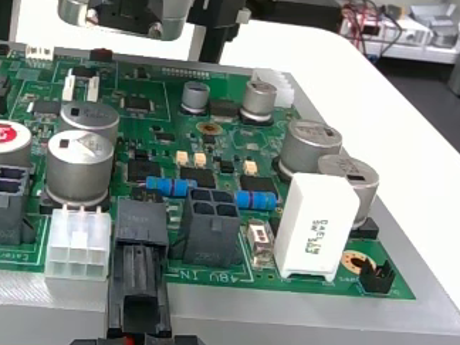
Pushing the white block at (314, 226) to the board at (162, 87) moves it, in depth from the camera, farther
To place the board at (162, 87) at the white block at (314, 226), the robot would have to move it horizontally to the right in the image.
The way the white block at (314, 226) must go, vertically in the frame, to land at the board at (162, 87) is up.
